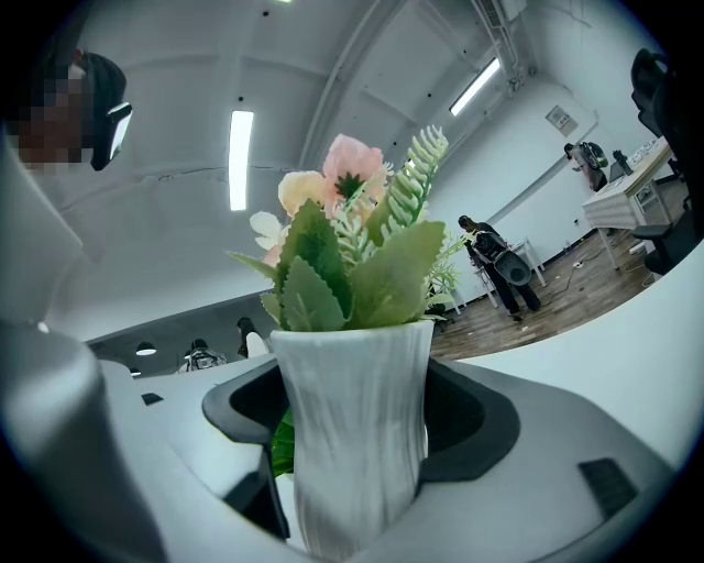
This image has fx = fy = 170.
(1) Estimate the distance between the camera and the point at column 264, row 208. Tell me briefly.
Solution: 9.7 ft.
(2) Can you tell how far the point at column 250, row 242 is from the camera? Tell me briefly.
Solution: 10.4 ft, roughly.
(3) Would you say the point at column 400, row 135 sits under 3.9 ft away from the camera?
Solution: No
